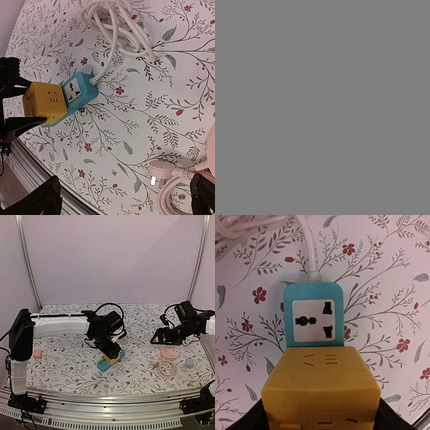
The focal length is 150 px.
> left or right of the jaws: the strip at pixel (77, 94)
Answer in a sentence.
From the hand's current position, the strip at pixel (77, 94) is to the left.
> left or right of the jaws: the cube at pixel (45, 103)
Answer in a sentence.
From the hand's current position, the cube at pixel (45, 103) is to the left.
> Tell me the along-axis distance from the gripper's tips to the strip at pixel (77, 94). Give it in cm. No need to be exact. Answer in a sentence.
In the pointing direction, the distance still to close between the jaws and the strip at pixel (77, 94) is 17 centimeters.
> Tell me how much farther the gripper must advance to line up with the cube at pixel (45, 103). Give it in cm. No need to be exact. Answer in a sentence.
To be level with the cube at pixel (45, 103), the gripper must still advance 14 centimeters.
